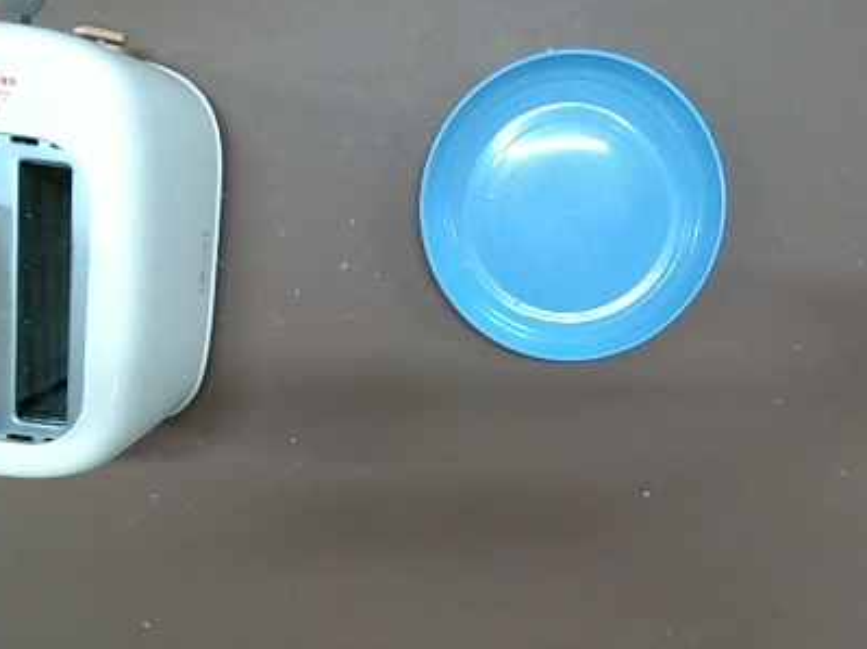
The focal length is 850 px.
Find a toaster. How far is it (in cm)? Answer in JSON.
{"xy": [90, 142], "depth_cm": 39.3}
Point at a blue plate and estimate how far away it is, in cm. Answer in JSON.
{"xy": [572, 189], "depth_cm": 55.7}
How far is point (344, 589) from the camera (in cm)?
62.2
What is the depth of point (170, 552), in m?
0.610
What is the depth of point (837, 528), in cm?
62.7
